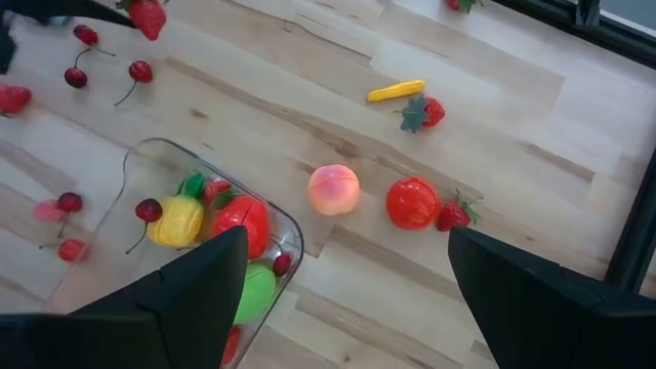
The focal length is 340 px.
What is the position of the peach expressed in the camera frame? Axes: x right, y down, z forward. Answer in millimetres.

[8, 3, 328]

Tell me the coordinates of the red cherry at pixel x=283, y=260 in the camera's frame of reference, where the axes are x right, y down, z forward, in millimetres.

[-43, 80, 344]

